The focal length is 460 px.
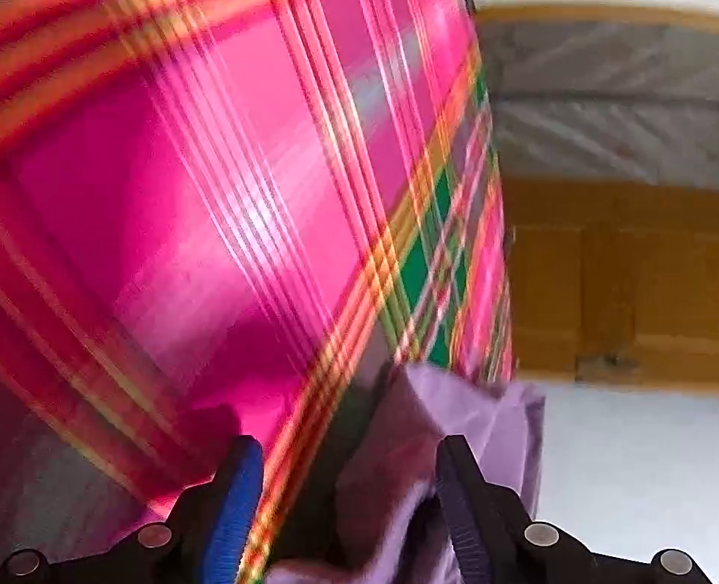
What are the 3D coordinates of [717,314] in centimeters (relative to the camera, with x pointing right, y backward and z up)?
(105.6, -106.3, -4.4)

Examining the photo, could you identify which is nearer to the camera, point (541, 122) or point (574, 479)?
point (574, 479)

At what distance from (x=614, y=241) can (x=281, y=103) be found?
156.6 centimetres

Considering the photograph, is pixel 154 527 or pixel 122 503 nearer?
pixel 154 527

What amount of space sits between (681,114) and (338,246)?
6.162 ft

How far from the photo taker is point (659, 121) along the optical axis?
57.85 inches

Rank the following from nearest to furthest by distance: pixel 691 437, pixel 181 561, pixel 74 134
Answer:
pixel 181 561
pixel 74 134
pixel 691 437

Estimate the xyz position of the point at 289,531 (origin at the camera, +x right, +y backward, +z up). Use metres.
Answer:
(-0.028, -0.166, -0.096)

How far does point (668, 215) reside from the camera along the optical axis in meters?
1.437

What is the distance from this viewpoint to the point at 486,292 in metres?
0.454

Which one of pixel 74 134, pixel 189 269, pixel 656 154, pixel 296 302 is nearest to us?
pixel 74 134

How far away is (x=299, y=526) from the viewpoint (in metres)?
0.173

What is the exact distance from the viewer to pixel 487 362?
0.468m

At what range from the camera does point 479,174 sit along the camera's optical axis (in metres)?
0.431

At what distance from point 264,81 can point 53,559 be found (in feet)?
0.543

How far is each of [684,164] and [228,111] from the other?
6.719 feet

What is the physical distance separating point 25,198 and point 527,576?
12.7 cm

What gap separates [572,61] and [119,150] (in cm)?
180.8

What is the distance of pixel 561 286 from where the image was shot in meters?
1.362

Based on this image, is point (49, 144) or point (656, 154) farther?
point (656, 154)

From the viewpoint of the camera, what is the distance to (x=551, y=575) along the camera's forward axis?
6.0cm

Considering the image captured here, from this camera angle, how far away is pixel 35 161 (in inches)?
3.26

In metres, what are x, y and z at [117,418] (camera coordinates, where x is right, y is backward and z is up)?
(-0.062, -0.104, -0.032)
